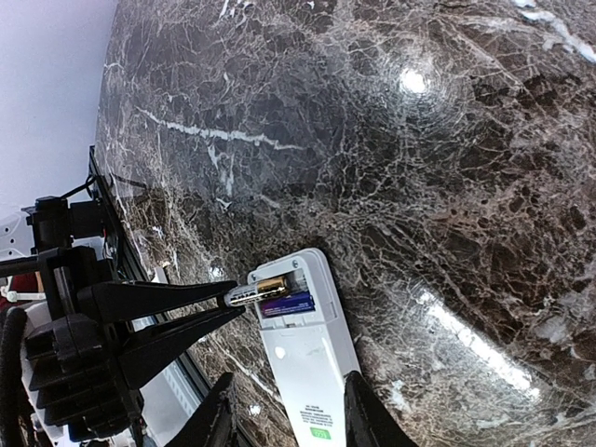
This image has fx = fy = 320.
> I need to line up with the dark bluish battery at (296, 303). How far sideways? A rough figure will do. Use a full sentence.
The left/right gap between the gripper fingers and the dark bluish battery at (296, 303) measures 3 mm to the right.
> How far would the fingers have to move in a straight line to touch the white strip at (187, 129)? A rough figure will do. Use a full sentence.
Right now, the white strip at (187, 129) is 213 mm from the gripper tips.
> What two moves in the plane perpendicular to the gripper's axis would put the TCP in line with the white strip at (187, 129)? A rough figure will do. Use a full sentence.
Aligning the claw with the white strip at (187, 129) in the end effector's frame takes 84 mm to the left and 52 mm up.
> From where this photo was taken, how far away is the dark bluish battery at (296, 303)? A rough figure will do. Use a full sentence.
The camera's distance to the dark bluish battery at (296, 303) comes out to 154 mm.
